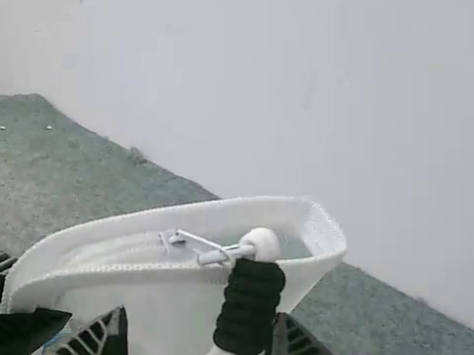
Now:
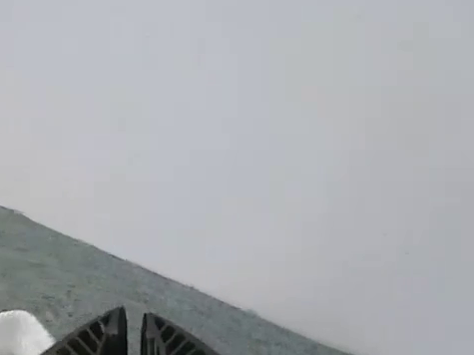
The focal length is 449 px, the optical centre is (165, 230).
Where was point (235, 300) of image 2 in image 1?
[401, 292]
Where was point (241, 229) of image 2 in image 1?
[420, 217]
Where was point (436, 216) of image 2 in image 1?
out of view
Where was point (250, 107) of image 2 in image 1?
[450, 89]
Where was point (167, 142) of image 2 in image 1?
[352, 123]
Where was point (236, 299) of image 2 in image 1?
[402, 291]
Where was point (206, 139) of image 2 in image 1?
[395, 121]
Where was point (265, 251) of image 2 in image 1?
[445, 243]
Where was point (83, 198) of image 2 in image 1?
[258, 176]
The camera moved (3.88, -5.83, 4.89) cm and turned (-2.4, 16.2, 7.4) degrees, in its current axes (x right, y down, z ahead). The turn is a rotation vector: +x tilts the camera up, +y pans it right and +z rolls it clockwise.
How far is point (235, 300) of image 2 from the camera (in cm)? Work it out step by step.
In image 1: (401, 292)
Lens distortion: small
Without the rotation = (401, 292) rotated by (2.4, -16.2, -7.4) degrees = (260, 248)
Disparity in y = 248 - 300 = -52 px
Pixels from centre = 248 - 230 = 18 px
Depth = (focal length * move down - pixels from centre * move ahead) / disparity = (449 * (-5.83) - 18 * 4.89) / (-52) = (-2617.67 - 88.02) / (-52) = -2705.69 / (-52) = 52.0 cm
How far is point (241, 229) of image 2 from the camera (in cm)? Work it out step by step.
In image 1: (420, 217)
Lens distortion: small
Without the rotation = (420, 217) rotated by (2.4, -16.2, -7.4) degrees = (268, 179)
Disparity in y = 179 - 229 = -50 px
Pixels from centre = 179 - 230 = -51 px
Depth = (focal length * move down - pixels from centre * move ahead) / disparity = (449 * (-5.83) - (-51) * 4.89) / (-50) = (-2617.67 - (-249.39)) / (-50) = -2368.28 / (-50) = 47.4 cm
